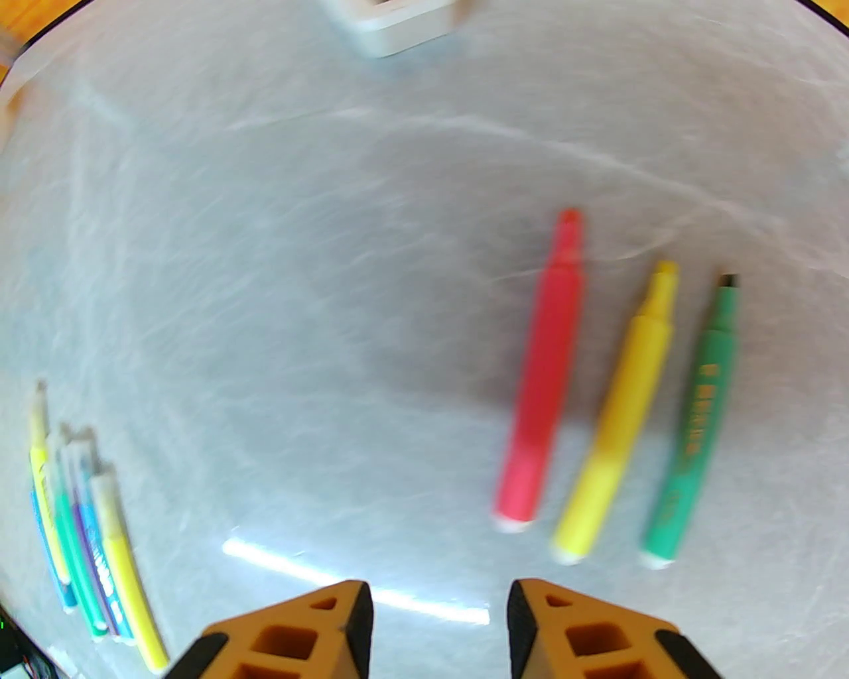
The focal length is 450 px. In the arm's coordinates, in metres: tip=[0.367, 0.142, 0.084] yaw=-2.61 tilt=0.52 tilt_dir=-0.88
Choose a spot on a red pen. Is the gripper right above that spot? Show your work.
Red pen: pixel (540, 371)
Spot straight below the gripper: (452, 498)
Offset right in the image ≈ 0.031 m
Offset up in the image ≈ 0.049 m
Image right, in the arm's axes = (cos(yaw), sin(yaw)) = (cos(-2.61), sin(-2.61)) = (-0.862, -0.507)
Image up, in the arm's axes = (-sin(yaw), cos(yaw)) = (0.507, -0.862)
Move = offset right × image right + offset up × image up = 0.031 × (-0.862, -0.507) + 0.049 × (0.507, -0.862) = (-0.002, -0.058) m
Target = tip + move = (0.367, 0.142) + (-0.002, -0.058) = (0.365, 0.084) m
Length of the move = √((-0.002)² + (-0.058)²) = 0.058 m
Lined up (within 0.02 m)? 0.058 ≥ 0.02, so no
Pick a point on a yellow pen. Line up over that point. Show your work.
Yellow pen: pixel (616, 424)
Spot straight below the gripper: (452, 498)
Offset right in the image ≈ 0.059 m
Offset up in the image ≈ 0.030 m
Image right, in the arm's axes = (cos(yaw), sin(yaw)) = (cos(-2.61), sin(-2.61)) = (-0.862, -0.507)
Image up, in the arm's axes = (-sin(yaw), cos(yaw)) = (0.507, -0.862)
Move = offset right × image right + offset up × image up = 0.059 × (-0.862, -0.507) + 0.030 × (0.507, -0.862) = (-0.036, -0.056) m
Target = tip + move = (0.367, 0.142) + (-0.036, -0.056) = (0.331, 0.086) m
Length of the move = √((-0.036)² + (-0.056)²) = 0.067 m
Lined up before the move (within 0.02 m)? 0.067 ≥ 0.02, so no
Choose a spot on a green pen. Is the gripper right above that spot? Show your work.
Green pen: pixel (696, 424)
Spot straight below the gripper: (452, 498)
Offset right in the image ≈ 0.094 m
Offset up in the image ≈ 0.028 m
Image right, in the arm's axes = (cos(yaw), sin(yaw)) = (cos(-2.61), sin(-2.61)) = (-0.862, -0.507)
Image up, in the arm's axes = (-sin(yaw), cos(yaw)) = (0.507, -0.862)
Move = offset right × image right + offset up × image up = 0.094 × (-0.862, -0.507) + 0.028 × (0.507, -0.862) = (-0.067, -0.072) m
Target = tip + move = (0.367, 0.142) + (-0.067, -0.072) = (0.300, 0.070) m
Length of the move = √((-0.067)² + (-0.072)²) = 0.098 m
Lined up (within 0.02 m)? 0.098 ≥ 0.02, so no
